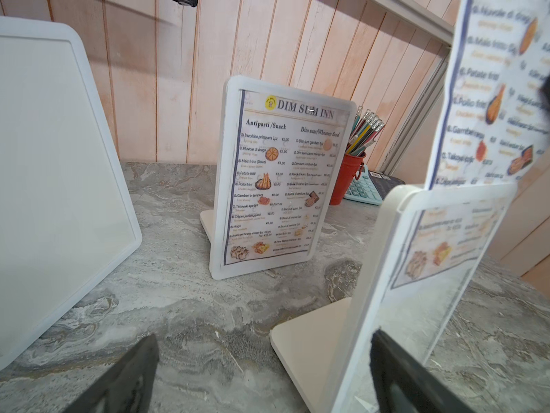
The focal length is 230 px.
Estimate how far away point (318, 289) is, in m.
0.331
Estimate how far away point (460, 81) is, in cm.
10.4
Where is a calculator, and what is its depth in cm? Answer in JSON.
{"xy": [369, 190], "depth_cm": 60.4}
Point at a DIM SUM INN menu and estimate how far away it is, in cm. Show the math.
Position in the image: (291, 134)
Opposite edges: (278, 256), (296, 101)
Span in the image = sqrt((296 - 278)^2 + (256 - 101)^2) = 156 px
Actual span ≈ 18.9 cm
Depth = focal length * actual span / span in the image = 230 * 18.9 / 156 = 27.9 cm
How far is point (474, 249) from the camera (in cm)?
18.0
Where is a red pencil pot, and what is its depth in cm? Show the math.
Position in the image: (350, 169)
Opposite edges: (339, 203), (355, 156)
Span in the image = sqrt((355 - 339)^2 + (203 - 156)^2) = 50 px
Actual span ≈ 11.1 cm
Depth = focal length * actual span / span in the image = 230 * 11.1 / 50 = 51.1 cm
